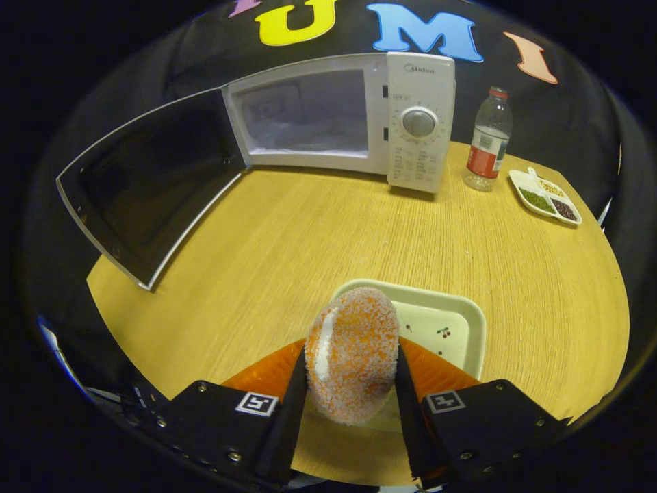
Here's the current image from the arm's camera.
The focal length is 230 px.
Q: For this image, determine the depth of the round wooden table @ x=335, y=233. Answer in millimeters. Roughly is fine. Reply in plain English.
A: The camera sees the round wooden table @ x=335, y=233 at a depth of 271 mm.
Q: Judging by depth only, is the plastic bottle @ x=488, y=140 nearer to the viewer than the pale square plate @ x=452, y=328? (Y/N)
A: N
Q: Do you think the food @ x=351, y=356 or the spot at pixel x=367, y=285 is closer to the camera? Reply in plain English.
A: Looking at the food @ x=351, y=356 and the spot at pixel x=367, y=285, the camera sits closer to the food @ x=351, y=356.
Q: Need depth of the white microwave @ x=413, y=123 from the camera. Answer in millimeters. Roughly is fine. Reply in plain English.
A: The camera sees the white microwave @ x=413, y=123 at a depth of 206 mm.
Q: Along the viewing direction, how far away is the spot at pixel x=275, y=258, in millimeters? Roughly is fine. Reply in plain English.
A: From the lens, the spot at pixel x=275, y=258 is about 255 mm away.
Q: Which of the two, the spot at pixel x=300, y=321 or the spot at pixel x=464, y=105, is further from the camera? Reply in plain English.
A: Of the two, the spot at pixel x=300, y=321 and the spot at pixel x=464, y=105, the farther is the spot at pixel x=464, y=105.
